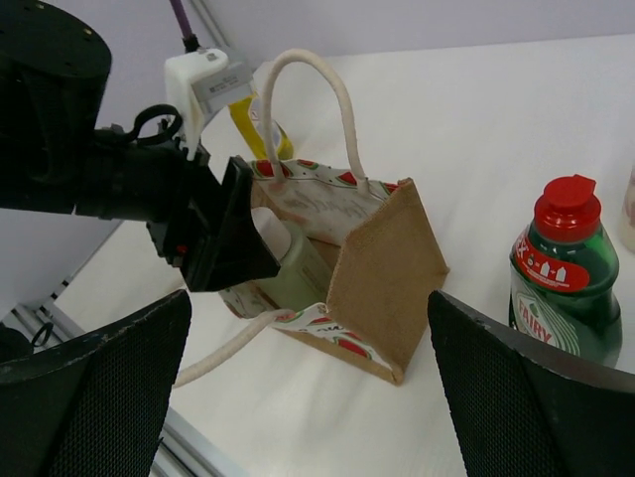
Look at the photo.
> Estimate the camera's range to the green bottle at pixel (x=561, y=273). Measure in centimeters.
21.4 cm
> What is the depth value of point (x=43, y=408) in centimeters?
6.8 cm
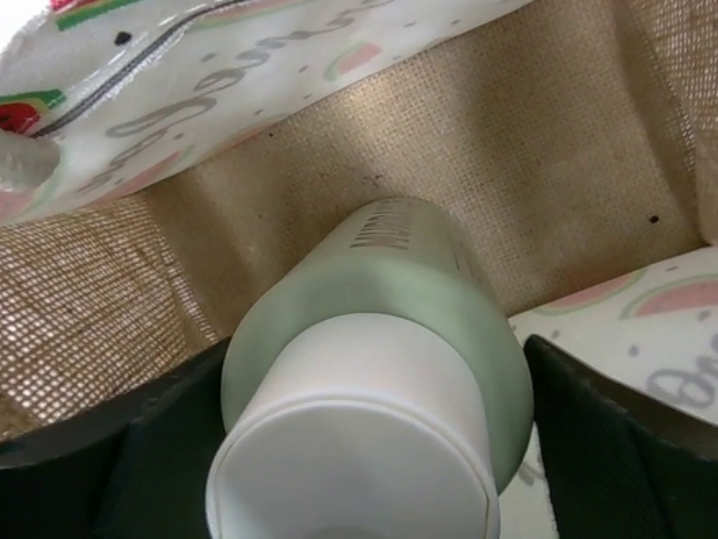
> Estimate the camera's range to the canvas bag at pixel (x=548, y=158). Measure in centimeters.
21.0 cm
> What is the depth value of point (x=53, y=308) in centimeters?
13.6 cm
